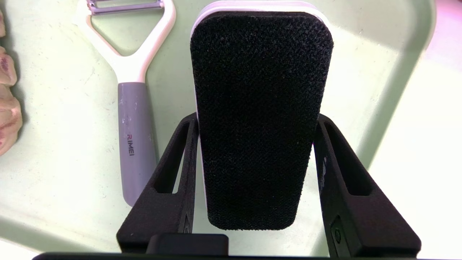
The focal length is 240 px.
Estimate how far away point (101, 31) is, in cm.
16.4
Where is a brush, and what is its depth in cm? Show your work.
Position in the image: (258, 119)
Opposite edges: (197, 115), (318, 115)
Apparent size = 318 - 197 = 121 px
Physical size ≈ 5.4 cm
Depth = focal length × physical size / apparent size = 240 × 5.4 / 121 = 10.7 cm
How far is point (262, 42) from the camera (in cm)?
8.9
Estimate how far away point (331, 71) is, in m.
0.165
